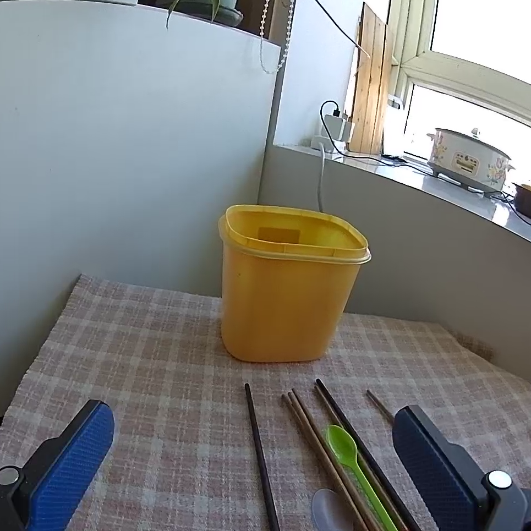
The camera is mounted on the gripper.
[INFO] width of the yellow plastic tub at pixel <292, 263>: 118mm
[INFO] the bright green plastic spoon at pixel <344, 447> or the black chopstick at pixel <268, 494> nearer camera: The black chopstick
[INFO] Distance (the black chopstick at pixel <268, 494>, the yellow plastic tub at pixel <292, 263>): 179mm
